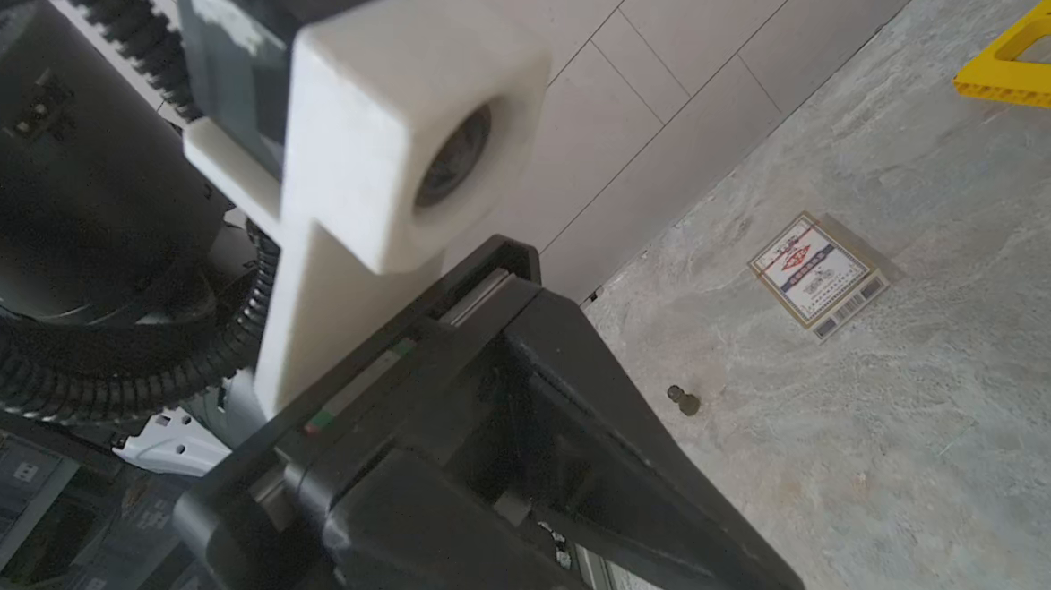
the small card pack width across = 8.3 cm
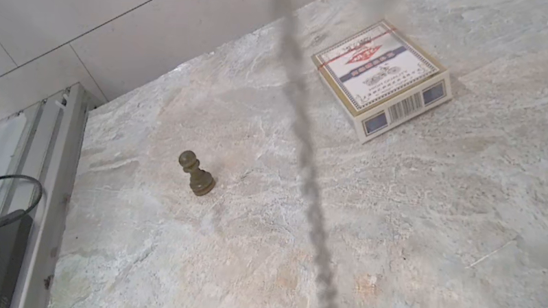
the card box width across = 6.3 cm
